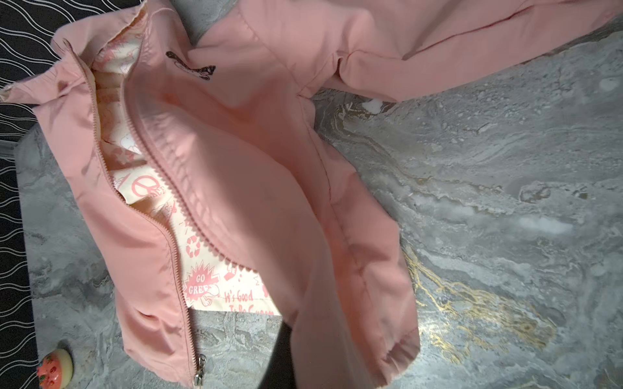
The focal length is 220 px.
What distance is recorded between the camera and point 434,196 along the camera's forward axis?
0.708 ft

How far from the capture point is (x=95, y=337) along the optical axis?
411 mm

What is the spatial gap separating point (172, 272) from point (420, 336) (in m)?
0.327

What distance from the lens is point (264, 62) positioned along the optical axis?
0.751ft

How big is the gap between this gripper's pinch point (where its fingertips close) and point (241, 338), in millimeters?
255

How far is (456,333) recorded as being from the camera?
0.207m

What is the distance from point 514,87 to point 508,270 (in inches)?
6.07

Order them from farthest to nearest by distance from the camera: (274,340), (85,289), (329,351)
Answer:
(85,289)
(274,340)
(329,351)

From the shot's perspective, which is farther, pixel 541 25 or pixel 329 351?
pixel 541 25

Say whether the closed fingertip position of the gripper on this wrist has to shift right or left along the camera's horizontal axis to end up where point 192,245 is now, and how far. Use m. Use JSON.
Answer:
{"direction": "left", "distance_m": 0.152}

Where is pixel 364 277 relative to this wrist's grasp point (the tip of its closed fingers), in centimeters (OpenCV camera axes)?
(6.1, 2.6, 10.7)

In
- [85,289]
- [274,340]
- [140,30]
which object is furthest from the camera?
[85,289]

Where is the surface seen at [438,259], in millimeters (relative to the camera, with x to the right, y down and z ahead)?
(135, 64, 213)

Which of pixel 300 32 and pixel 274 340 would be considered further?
pixel 274 340

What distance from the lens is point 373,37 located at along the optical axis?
18.7 cm

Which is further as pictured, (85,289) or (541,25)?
(85,289)

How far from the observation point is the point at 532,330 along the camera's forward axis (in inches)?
7.37

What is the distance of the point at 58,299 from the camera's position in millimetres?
461

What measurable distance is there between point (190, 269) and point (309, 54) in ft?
0.991

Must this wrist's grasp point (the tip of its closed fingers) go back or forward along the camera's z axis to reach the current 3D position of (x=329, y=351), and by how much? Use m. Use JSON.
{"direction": "back", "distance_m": 0.029}

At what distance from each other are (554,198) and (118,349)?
0.630 meters

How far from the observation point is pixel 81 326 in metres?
0.428

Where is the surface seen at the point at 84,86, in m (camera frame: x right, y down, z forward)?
(-0.306, -0.137, 0.307)

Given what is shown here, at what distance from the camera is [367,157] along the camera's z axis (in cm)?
24.0

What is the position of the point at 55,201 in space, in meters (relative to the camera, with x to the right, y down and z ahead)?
(-0.536, 0.025, 0.475)

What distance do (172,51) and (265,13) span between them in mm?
125

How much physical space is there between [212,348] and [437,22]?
44.0 centimetres
